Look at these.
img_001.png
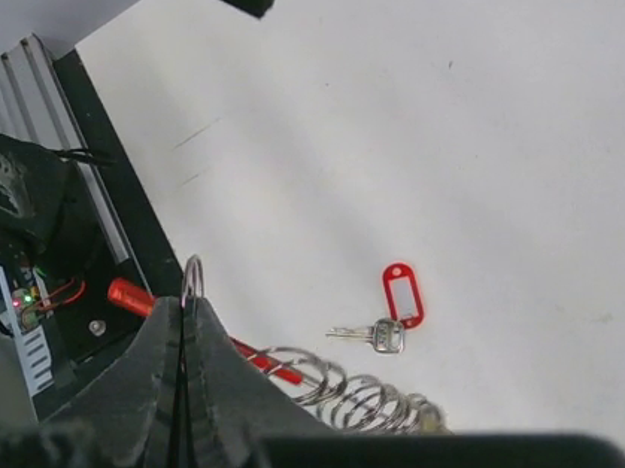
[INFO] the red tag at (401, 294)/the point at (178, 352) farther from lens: The red tag at (401, 294)
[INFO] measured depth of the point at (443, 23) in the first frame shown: 22 inches
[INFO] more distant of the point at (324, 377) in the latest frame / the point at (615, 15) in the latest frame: The point at (615, 15) in the latest frame
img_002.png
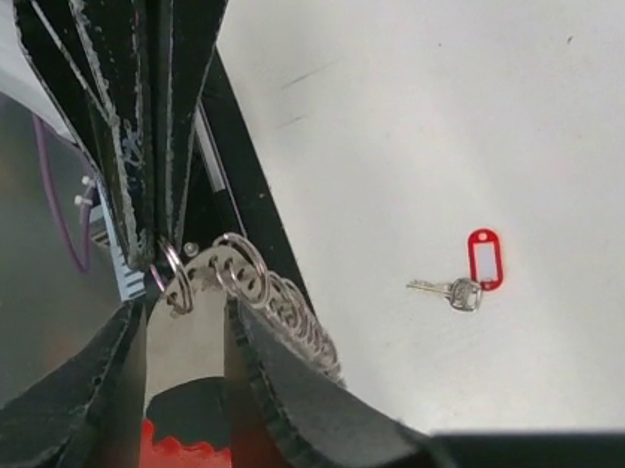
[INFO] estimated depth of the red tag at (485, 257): 20 inches
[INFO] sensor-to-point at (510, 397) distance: 19 inches
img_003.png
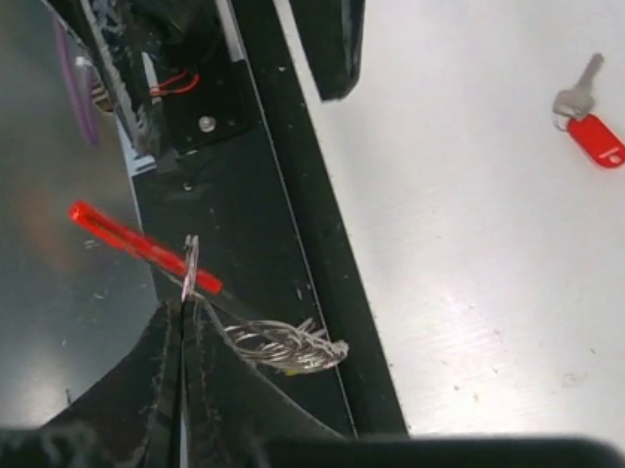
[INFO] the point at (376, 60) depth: 21 inches
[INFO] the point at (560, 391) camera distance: 19 inches
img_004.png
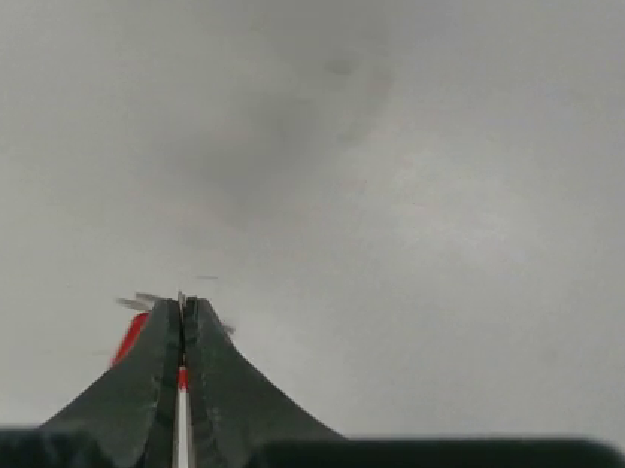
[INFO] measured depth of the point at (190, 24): 10 inches
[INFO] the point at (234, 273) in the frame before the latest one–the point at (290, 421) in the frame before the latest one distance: 18 inches
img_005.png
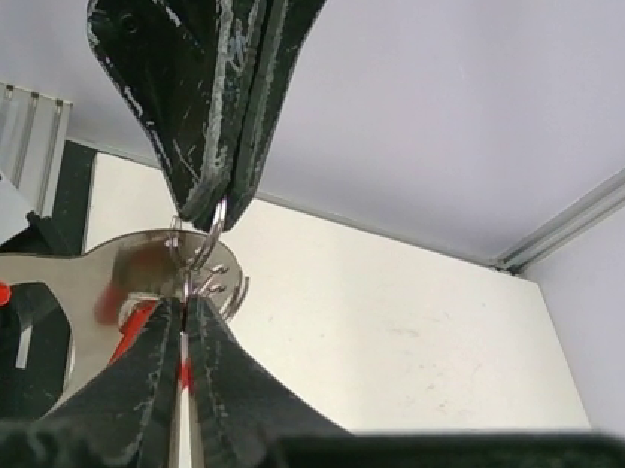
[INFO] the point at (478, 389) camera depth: 33 inches
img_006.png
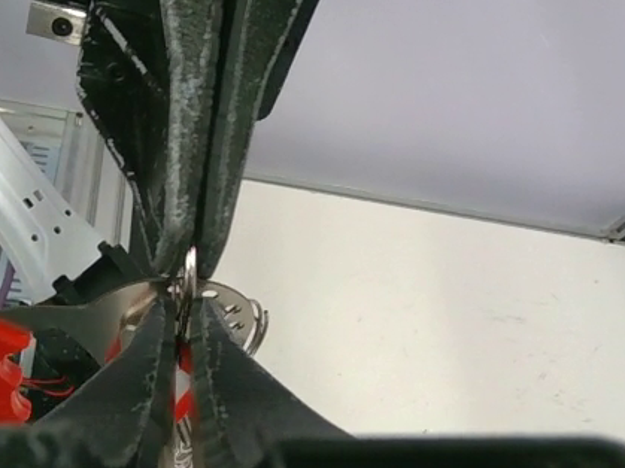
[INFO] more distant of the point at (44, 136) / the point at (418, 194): The point at (418, 194)
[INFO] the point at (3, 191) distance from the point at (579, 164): 29 inches
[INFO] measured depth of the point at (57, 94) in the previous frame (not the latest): 29 inches
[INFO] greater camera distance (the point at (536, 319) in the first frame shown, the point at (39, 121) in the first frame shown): The point at (39, 121) in the first frame shown
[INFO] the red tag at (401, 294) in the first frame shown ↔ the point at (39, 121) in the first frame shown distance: 17 inches
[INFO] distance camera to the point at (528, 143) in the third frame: 20 inches
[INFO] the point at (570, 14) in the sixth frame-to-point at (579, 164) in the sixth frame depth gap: 8 inches
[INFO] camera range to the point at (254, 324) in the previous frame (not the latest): 28 inches
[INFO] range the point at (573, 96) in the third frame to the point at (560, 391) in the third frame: 8 inches
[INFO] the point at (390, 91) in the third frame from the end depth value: 10 inches
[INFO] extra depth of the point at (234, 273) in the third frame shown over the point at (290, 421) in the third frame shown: 17 inches
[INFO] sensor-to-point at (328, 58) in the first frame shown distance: 23 inches
